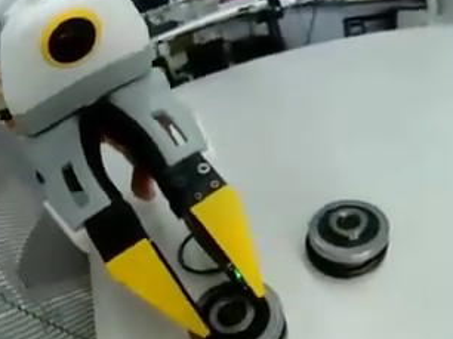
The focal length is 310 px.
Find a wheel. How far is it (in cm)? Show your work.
Location: (350, 237)
Edges: (305, 239), (388, 239)
Size in the image = 388 − 305 = 83 px
True size ≈ 4.1 cm
Distance = focal length × true size / size in the image = 310 × 4.1 / 83 = 15.3 cm
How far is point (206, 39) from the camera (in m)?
3.235
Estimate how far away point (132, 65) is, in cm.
13.7
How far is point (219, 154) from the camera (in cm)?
28.3
